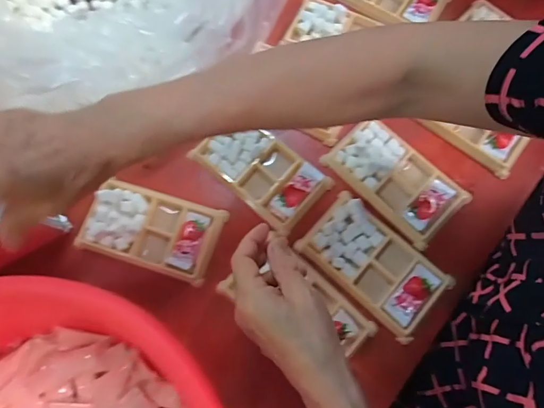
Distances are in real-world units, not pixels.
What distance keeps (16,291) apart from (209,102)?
0.20 metres

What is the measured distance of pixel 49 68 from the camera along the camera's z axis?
36.7 centimetres

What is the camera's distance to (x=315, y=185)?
417mm

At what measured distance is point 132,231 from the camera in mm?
404

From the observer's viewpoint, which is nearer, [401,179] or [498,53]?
[498,53]

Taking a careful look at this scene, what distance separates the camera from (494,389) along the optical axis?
0.29 meters

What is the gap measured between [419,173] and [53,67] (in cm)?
36.9

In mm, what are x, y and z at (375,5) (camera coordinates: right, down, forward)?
(123, -236, 484)

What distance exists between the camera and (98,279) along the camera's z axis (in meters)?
0.41

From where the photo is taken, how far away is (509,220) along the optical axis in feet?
1.38

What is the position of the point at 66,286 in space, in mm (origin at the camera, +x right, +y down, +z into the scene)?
(-149, 59, 295)

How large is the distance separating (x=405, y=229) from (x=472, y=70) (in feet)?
0.60

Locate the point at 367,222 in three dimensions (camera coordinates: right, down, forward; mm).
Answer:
(95, 19, 404)

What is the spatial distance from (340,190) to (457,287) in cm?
15.0

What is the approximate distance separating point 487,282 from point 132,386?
321 millimetres

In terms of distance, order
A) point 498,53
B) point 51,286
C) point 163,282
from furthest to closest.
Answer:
1. point 163,282
2. point 51,286
3. point 498,53

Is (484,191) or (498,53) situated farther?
(484,191)

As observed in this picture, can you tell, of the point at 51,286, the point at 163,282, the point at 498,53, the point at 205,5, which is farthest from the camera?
the point at 205,5

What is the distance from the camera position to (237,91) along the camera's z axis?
27.1 cm

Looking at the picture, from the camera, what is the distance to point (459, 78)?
26.3 cm

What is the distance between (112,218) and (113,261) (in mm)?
44

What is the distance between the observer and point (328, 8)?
470 mm

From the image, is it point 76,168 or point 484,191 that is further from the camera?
point 484,191
